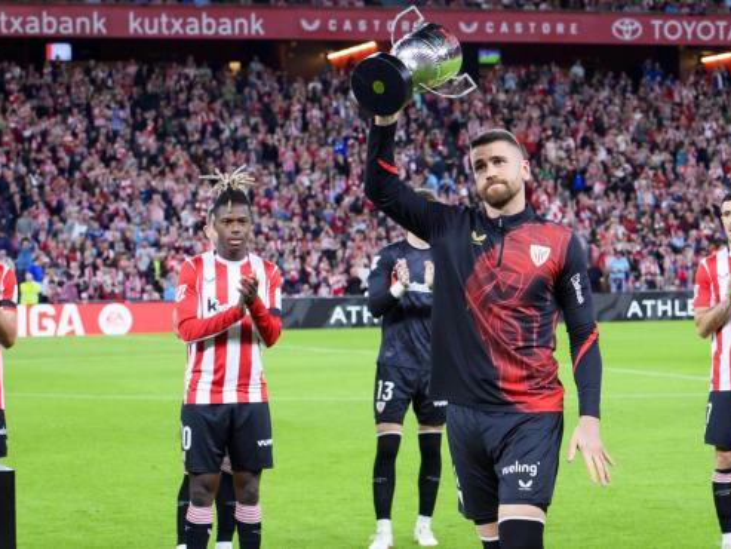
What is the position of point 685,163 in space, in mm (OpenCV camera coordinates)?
(9803, -3383, 46252)

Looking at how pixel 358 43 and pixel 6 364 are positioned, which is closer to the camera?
pixel 6 364

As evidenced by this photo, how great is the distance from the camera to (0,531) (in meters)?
6.75

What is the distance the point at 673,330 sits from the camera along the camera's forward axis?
112 ft

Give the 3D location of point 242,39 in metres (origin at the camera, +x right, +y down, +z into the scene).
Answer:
(-3.80, -7.25, 47.05)

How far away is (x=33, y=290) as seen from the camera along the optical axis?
33.7 metres

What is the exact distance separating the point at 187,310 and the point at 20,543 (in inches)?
120

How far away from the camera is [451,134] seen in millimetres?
45973

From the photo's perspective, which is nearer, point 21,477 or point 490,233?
point 490,233

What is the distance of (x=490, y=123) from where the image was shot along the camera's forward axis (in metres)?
46.5

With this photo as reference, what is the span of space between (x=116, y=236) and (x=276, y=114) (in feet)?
29.6

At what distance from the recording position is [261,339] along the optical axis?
8.61m

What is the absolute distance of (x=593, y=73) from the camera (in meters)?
52.1

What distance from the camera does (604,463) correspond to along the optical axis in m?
6.45

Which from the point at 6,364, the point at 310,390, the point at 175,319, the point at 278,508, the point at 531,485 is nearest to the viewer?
the point at 531,485

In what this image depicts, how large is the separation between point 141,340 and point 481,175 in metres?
26.3

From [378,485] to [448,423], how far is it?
3531 mm

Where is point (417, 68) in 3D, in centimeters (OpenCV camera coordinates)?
(21, -85, 627)

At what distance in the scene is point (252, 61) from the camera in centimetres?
4769

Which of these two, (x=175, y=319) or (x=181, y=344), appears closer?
(x=175, y=319)

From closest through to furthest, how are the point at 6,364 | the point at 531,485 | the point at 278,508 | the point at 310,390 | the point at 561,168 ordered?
the point at 531,485
the point at 278,508
the point at 310,390
the point at 6,364
the point at 561,168

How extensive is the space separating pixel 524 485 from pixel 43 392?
16.2 m

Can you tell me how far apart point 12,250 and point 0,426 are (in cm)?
2786
